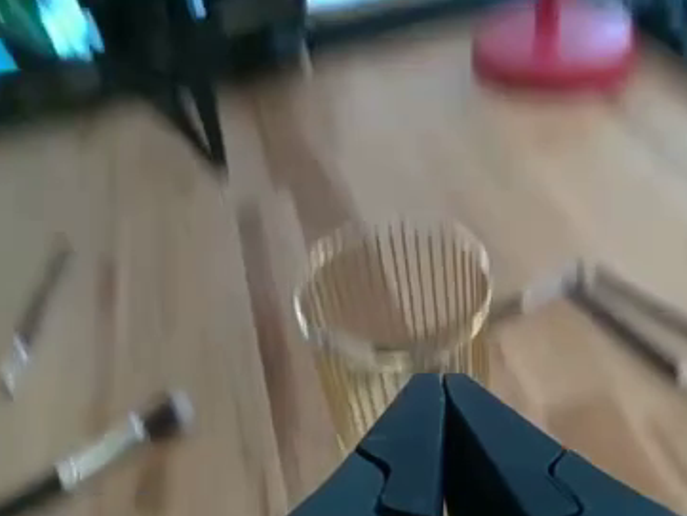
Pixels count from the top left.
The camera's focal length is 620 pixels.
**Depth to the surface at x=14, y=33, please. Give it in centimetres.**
Depth: 60.4 cm.

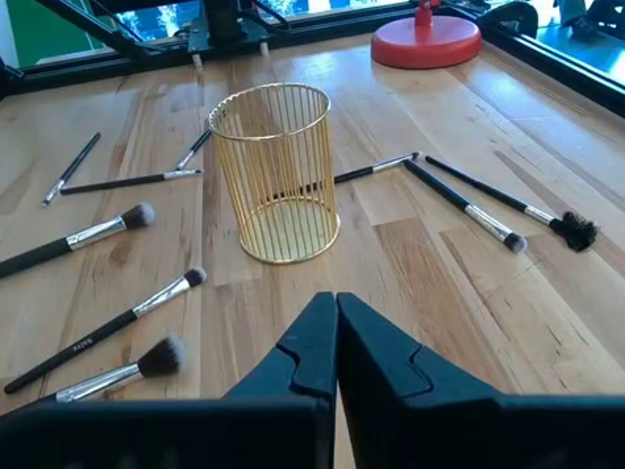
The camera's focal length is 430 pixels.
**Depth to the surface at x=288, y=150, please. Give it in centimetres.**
Depth: 25.8 cm.

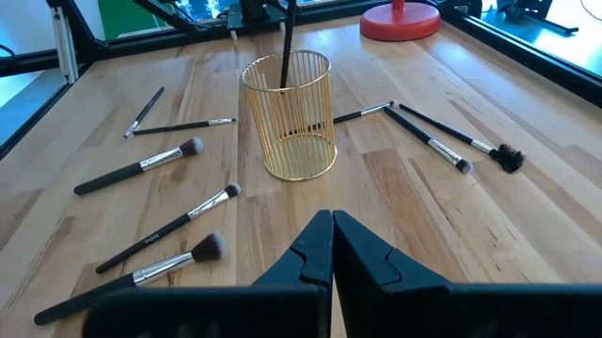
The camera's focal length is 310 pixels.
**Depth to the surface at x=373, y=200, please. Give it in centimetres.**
Depth: 28.0 cm.

